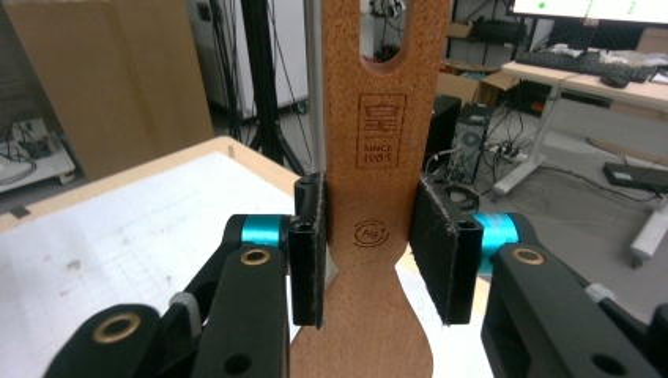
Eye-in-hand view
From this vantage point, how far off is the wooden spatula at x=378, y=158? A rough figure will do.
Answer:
Around 86 mm.
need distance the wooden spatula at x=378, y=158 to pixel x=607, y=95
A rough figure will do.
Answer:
Around 1407 mm.
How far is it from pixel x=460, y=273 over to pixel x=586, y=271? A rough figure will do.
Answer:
Around 1577 mm.
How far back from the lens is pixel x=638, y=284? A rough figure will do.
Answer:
Around 1245 mm.
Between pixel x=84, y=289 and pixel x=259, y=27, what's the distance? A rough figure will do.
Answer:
Around 1235 mm.
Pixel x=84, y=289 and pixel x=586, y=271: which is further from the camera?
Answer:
Pixel x=586, y=271.
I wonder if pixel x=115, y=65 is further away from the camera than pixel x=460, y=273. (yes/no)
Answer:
Yes.
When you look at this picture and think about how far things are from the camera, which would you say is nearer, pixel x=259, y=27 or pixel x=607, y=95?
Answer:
Pixel x=607, y=95.
